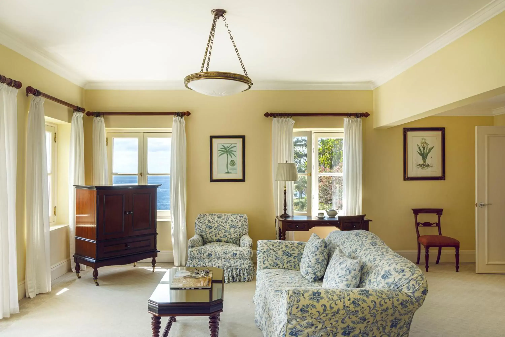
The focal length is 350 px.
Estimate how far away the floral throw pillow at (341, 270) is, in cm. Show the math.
Endpoints: (338, 246), (338, 288)
Real span ≈ 30.6 cm
Span in pixels = 288 − 246 = 42 px
Depth = focal length × real span ÷ span in pixels = 350 × 30.6 ÷ 42 = 255.0 cm
